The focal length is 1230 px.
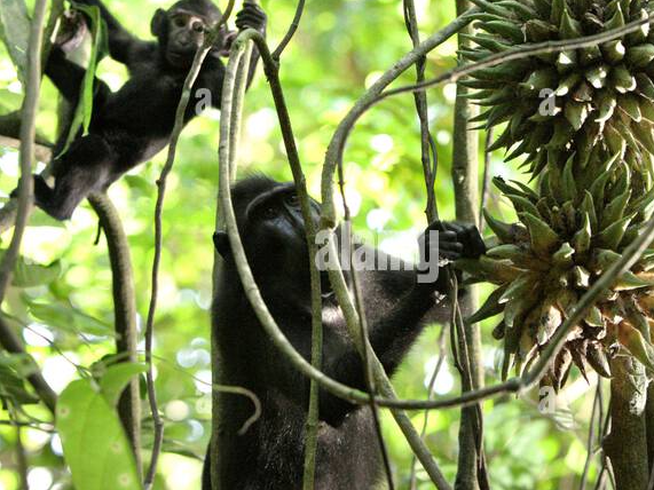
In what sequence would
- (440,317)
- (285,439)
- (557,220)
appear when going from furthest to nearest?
(285,439) → (440,317) → (557,220)

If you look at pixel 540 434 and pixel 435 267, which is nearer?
pixel 435 267

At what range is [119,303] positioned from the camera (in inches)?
129

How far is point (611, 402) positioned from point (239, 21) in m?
0.99

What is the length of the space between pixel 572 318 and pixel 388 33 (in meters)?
6.19

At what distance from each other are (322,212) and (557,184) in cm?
38

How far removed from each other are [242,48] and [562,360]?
0.70 meters

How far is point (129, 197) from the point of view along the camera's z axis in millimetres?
7354

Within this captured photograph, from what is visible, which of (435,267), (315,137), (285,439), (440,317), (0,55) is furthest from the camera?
(315,137)

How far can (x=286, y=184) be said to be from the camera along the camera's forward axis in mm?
3424

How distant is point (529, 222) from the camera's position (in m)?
1.82

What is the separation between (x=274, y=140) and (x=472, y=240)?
16.8 ft

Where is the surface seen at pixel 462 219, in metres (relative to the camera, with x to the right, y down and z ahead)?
(0.26, -0.05, 2.38)

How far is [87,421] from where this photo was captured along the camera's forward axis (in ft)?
4.49

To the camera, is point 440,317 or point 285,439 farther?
point 285,439

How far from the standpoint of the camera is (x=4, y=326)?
11.0 feet

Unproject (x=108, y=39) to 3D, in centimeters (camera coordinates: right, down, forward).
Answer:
(-80, -75, 457)

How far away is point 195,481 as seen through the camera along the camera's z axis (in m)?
10.2

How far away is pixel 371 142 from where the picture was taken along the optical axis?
560 cm

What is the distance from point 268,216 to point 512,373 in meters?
1.52

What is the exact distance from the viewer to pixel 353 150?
562cm

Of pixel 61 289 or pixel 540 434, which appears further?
pixel 540 434

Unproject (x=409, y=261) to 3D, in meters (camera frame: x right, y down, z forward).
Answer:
(0.23, 0.05, 3.41)
